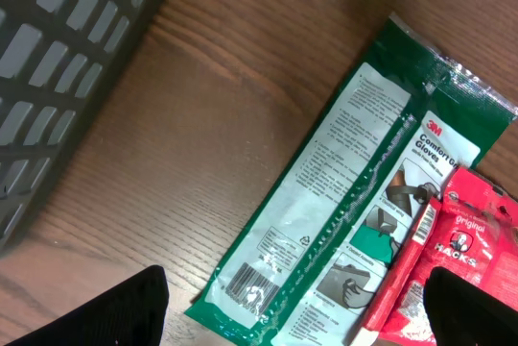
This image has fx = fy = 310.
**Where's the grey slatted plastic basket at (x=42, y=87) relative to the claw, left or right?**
From what I can see, left.

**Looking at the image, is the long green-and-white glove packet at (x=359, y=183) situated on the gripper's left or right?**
I'm going with right.

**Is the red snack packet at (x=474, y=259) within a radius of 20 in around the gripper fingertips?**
yes

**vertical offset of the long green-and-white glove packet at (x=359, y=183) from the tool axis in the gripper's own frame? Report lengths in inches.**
It's 1.9 in down.

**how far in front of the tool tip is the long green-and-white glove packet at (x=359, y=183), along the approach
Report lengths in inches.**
Around 6.2 in to go.

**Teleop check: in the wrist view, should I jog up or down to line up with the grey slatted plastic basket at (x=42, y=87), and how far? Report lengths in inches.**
Nudge it 1.6 in up.

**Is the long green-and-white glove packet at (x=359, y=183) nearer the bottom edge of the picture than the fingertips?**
No.

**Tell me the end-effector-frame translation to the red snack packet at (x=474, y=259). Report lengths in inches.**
Shift 5.7 in right, 3.9 in down and 4.8 in forward.

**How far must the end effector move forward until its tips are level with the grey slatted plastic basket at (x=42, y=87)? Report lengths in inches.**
Approximately 3.9 in.

